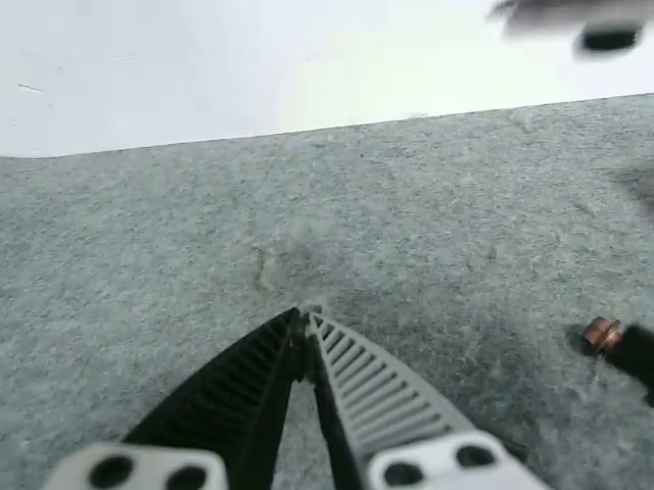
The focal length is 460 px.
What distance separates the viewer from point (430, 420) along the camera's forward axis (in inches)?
3.12

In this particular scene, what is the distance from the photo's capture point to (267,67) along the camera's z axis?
0.42 metres

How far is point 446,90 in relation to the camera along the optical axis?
1.387ft

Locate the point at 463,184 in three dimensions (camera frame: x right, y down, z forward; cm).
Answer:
(10.3, -4.7, 34.8)

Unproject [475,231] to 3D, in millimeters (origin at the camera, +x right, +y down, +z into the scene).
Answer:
(98, -10, 304)

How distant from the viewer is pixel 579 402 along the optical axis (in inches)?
8.08

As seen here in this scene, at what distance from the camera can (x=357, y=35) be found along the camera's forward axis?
396mm

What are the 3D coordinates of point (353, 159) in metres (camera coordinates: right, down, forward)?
(0.022, -0.074, 0.397)

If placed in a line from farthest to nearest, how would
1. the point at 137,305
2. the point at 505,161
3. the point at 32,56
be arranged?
the point at 32,56 > the point at 505,161 > the point at 137,305

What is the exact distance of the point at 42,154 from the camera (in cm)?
49.1

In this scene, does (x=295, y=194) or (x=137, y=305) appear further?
(x=295, y=194)

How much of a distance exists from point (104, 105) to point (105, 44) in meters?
0.06

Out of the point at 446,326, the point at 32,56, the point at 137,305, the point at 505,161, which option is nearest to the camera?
the point at 446,326

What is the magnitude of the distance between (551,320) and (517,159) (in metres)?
0.16

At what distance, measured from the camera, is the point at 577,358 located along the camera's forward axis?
222mm

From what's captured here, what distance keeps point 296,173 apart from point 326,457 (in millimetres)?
247

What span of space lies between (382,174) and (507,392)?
206mm

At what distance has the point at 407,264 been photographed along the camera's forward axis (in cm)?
28.7

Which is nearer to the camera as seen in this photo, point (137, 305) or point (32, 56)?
point (137, 305)

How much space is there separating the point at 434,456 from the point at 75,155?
0.51 meters

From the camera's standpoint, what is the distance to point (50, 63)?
426 mm

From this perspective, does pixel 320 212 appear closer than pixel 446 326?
No

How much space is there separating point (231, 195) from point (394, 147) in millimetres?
147
